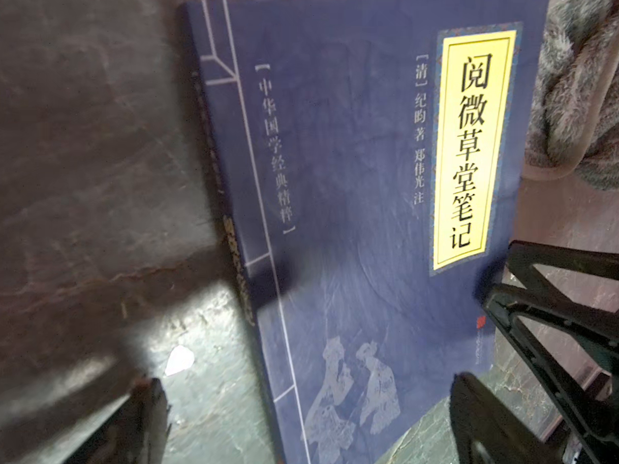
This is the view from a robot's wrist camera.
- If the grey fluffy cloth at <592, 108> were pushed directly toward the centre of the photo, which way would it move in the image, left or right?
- left
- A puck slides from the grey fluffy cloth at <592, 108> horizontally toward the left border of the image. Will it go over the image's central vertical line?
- yes
